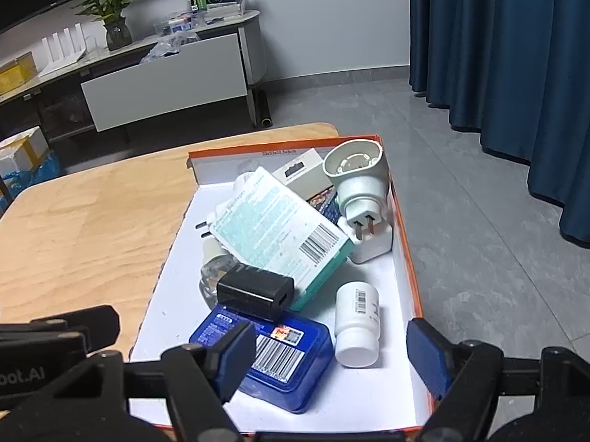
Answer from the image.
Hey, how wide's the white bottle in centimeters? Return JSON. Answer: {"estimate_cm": 3.1}
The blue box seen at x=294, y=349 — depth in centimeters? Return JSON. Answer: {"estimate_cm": 23.8}
